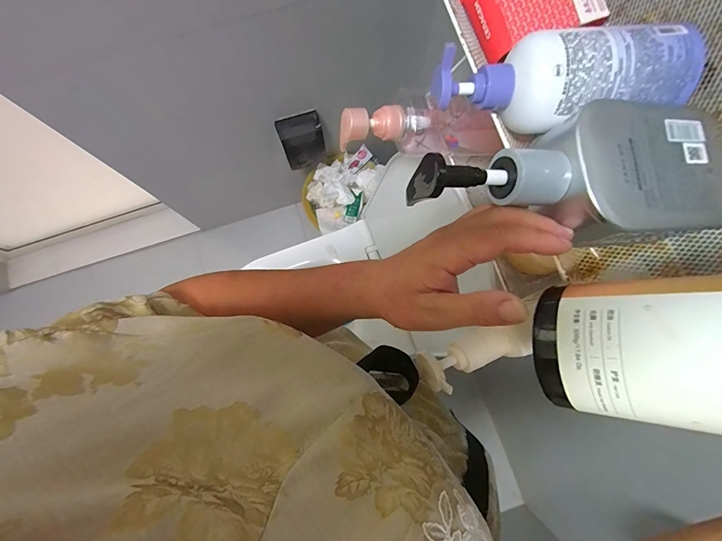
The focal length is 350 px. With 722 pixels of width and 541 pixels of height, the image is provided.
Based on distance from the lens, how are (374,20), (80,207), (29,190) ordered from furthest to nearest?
(80,207) > (29,190) > (374,20)

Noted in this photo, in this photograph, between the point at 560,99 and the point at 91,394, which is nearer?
the point at 91,394

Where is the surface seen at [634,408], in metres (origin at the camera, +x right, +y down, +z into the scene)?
(0.127, 0.065, 0.161)

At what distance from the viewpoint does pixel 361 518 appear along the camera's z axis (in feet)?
0.61

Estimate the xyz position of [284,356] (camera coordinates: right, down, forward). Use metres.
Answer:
(-0.052, 0.059, 0.237)

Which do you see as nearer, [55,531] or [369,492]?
[55,531]

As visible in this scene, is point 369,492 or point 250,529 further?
point 369,492

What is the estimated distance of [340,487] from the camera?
0.645 ft

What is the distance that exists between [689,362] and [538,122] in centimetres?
18.2

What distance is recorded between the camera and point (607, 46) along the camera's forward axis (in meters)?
0.23

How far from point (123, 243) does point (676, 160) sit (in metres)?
1.79

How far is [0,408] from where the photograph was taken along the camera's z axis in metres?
0.16

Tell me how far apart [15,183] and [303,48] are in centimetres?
105.0

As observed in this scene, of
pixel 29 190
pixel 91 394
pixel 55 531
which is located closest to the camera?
pixel 55 531

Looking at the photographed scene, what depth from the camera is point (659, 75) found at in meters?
0.23

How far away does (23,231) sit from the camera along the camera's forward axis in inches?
50.75

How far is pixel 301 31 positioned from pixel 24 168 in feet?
3.23

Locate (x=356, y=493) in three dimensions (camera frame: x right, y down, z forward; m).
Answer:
(-0.003, 0.127, 0.198)

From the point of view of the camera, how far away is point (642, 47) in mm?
230

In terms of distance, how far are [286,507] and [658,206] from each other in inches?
11.13

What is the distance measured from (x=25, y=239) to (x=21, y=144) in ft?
1.75

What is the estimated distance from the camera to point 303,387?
0.749ft

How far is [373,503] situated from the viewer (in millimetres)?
197
